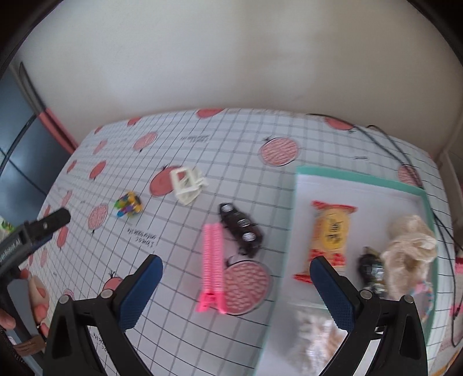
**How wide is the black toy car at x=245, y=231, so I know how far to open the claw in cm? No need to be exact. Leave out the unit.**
3

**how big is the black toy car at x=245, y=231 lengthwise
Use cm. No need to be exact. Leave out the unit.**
7

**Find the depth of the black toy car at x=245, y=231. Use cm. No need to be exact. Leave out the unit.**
19

